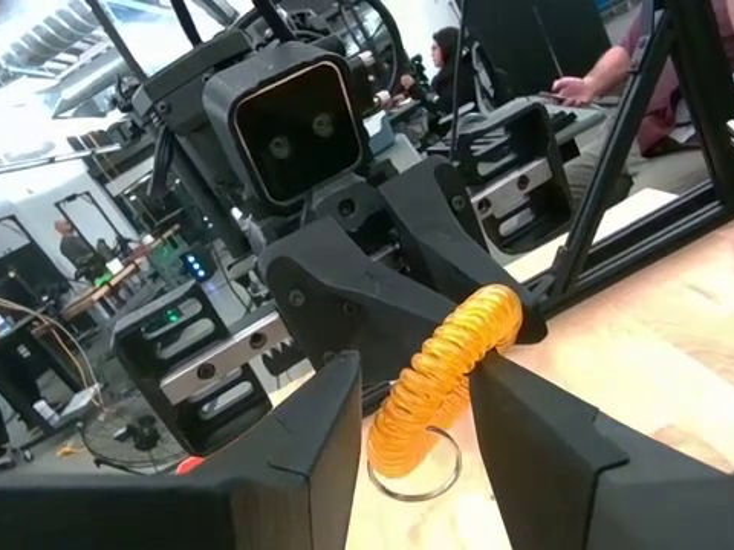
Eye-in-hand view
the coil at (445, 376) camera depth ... 0.102 metres
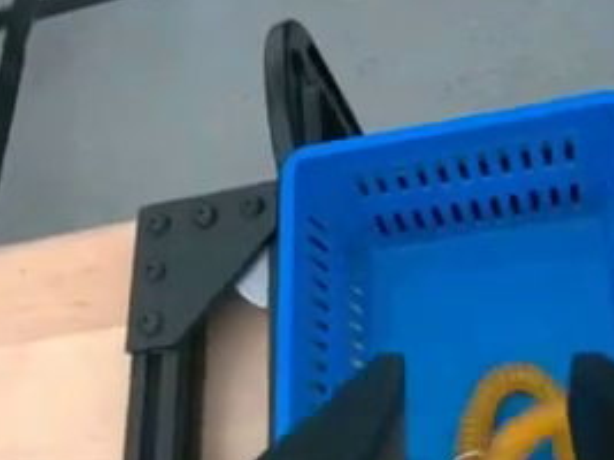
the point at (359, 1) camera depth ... 1.466 metres
